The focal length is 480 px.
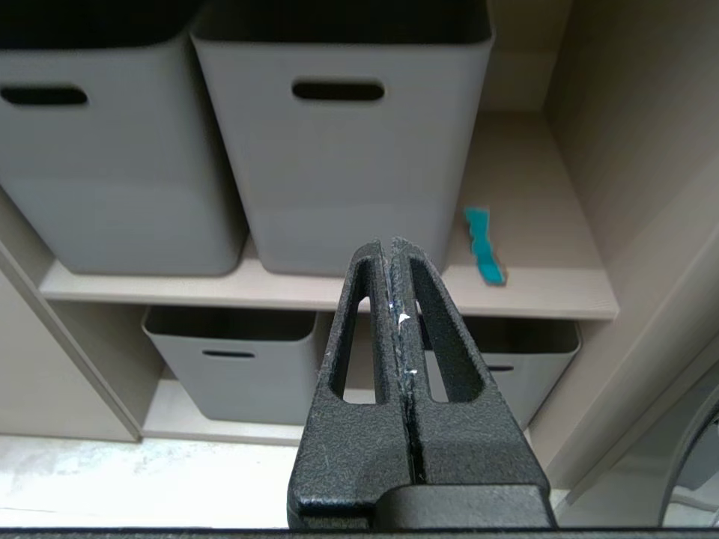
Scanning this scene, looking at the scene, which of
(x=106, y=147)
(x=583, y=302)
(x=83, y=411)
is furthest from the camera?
(x=83, y=411)

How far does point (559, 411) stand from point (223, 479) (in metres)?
0.60

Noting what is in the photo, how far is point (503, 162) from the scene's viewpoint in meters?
0.79

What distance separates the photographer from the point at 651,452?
20.36 inches

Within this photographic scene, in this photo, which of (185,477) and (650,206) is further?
(185,477)

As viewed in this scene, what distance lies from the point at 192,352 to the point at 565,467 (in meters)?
0.64

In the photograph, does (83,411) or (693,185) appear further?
(83,411)

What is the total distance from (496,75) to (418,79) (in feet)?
1.72

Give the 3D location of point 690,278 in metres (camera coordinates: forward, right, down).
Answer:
(0.468, 0.315, 0.008)

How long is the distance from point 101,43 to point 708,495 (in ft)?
2.76

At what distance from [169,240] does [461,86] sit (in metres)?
0.37

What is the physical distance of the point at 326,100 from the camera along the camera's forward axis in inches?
16.81

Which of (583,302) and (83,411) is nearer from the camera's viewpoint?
(583,302)

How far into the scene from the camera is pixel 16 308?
2.013ft

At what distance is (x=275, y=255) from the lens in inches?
23.29

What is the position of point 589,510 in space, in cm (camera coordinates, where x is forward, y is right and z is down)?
(64.6, 30.5, 32.1)

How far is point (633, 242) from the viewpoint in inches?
22.18

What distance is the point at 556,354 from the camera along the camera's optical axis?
0.67 m

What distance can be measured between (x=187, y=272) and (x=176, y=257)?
0.094 ft

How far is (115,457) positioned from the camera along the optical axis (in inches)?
36.20

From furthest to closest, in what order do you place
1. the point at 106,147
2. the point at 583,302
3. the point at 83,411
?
1. the point at 83,411
2. the point at 583,302
3. the point at 106,147

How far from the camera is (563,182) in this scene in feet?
2.47

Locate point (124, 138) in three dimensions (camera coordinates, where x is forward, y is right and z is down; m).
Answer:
(0.449, -0.221, -0.124)
